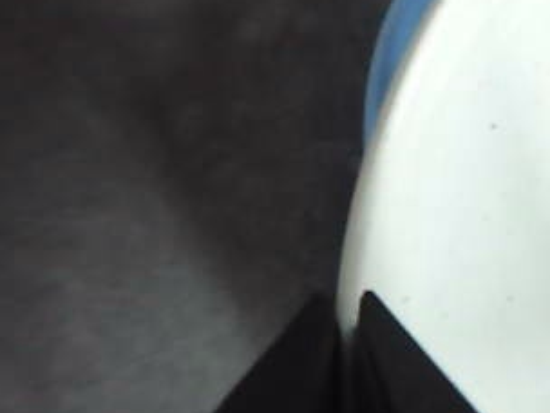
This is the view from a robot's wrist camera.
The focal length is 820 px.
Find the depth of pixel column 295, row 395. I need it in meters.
I'd say 0.095 m.
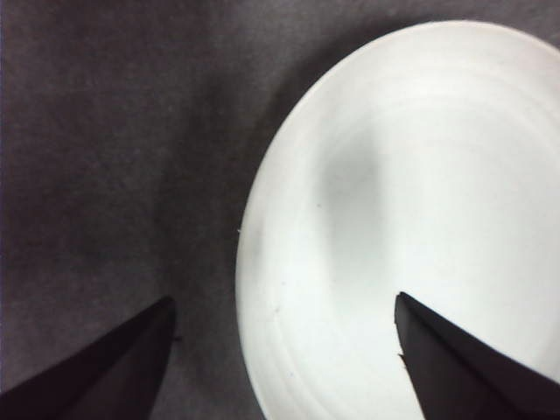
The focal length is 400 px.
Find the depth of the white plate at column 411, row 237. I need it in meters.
I'd say 0.181 m.
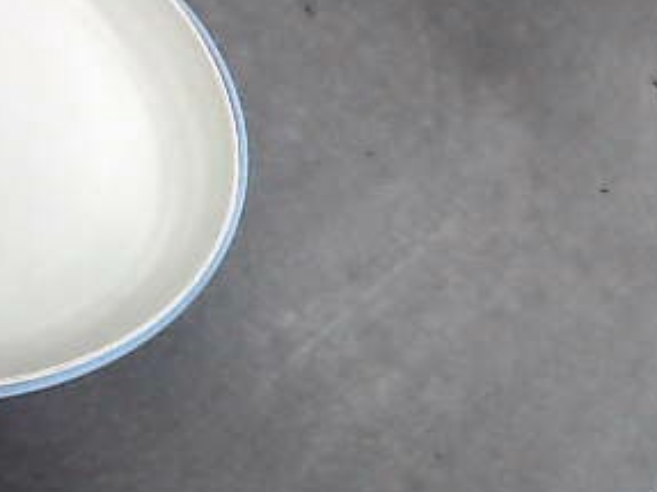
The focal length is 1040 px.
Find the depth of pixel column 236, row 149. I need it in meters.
I'd say 0.367 m.
